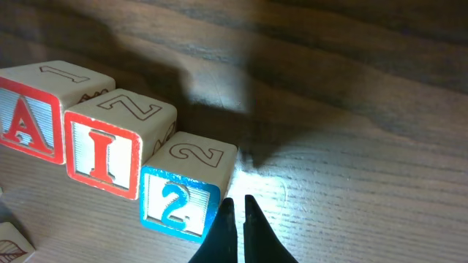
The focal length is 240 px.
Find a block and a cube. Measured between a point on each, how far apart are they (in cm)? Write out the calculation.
Block: pixel (44, 87), depth: about 8.1 cm
Cube: pixel (121, 124), depth: about 7.9 cm
Gap in the image plane: about 3.0 cm
Depth gap = 8.1 - 7.9 = 0.2 cm
Total distance = sqrt(gap in the image plane^2 + depth gap^2) = sqrt(3.0^2 + 0.2^2) = 3.0 cm
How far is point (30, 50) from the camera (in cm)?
10.6
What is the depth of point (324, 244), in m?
0.119
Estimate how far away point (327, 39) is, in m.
0.082
